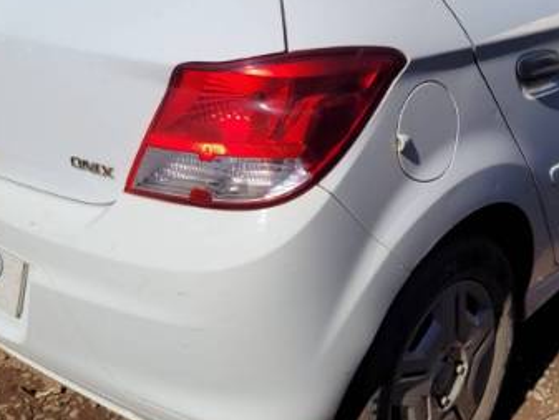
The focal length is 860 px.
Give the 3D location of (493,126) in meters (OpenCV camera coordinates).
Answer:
(0.47, -0.18, 1.87)

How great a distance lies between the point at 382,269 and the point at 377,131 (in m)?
0.27

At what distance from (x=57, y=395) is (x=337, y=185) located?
57.5 inches

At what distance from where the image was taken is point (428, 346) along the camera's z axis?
1.98 metres

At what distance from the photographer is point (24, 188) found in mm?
1834

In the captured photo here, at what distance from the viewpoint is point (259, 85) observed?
59.7 inches

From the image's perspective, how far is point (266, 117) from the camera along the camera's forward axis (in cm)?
153

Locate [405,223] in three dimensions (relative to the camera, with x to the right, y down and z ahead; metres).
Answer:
(0.25, 0.03, 1.67)

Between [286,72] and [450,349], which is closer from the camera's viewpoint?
[286,72]

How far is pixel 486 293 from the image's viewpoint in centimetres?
211

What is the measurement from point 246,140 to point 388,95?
0.29 metres

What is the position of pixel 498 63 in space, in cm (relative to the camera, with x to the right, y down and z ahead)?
(49, -32, 187)

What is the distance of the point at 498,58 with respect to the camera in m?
1.87

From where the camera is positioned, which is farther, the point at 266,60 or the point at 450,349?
the point at 450,349

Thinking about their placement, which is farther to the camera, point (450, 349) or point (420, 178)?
point (450, 349)

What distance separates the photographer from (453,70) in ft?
5.73

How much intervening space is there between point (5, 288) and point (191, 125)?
0.63 metres

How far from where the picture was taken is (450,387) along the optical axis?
2150 millimetres

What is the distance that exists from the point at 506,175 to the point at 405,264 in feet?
1.30

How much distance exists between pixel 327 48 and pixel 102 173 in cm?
50

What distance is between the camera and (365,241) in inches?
63.5
